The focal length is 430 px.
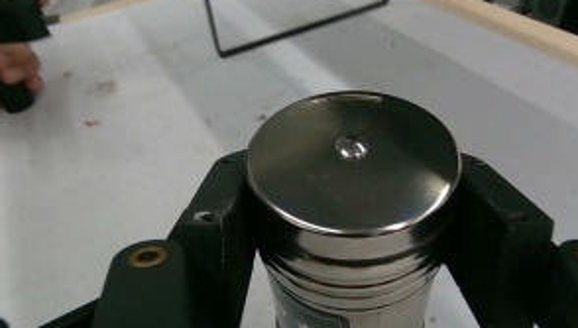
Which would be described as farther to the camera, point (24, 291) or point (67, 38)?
point (67, 38)

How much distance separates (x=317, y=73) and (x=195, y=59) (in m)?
0.122

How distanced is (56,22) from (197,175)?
40.4 centimetres

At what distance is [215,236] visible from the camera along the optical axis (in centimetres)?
7.1

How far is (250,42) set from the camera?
1.410ft

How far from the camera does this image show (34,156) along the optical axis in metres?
0.324

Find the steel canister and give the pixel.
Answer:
(352, 218)

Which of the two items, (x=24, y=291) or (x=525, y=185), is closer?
(x=24, y=291)

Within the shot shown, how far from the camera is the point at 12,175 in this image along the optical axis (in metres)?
0.309

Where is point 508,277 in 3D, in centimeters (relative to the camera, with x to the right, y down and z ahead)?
(3.7, 1.9, 7.0)

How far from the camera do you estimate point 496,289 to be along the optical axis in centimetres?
7.1

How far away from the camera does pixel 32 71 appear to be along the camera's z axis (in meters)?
0.360

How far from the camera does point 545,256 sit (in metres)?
0.068

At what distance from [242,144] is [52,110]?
178 millimetres

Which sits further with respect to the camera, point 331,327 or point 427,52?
point 427,52

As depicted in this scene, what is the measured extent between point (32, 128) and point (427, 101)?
316 millimetres

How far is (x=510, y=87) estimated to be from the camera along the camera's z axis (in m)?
0.334

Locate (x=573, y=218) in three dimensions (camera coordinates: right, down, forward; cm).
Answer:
(16.1, 3.1, 23.5)
